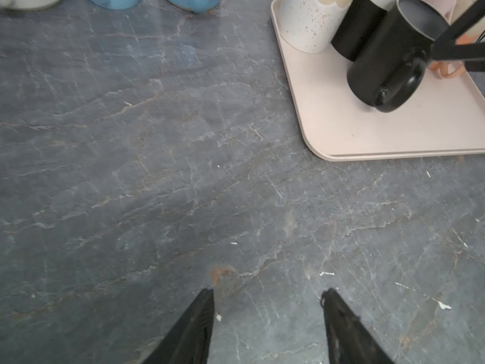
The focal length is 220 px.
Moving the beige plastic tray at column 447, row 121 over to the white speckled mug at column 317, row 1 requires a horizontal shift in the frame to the left.
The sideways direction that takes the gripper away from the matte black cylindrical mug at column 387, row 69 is left.
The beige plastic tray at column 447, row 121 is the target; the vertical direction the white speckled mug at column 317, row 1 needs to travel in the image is down.
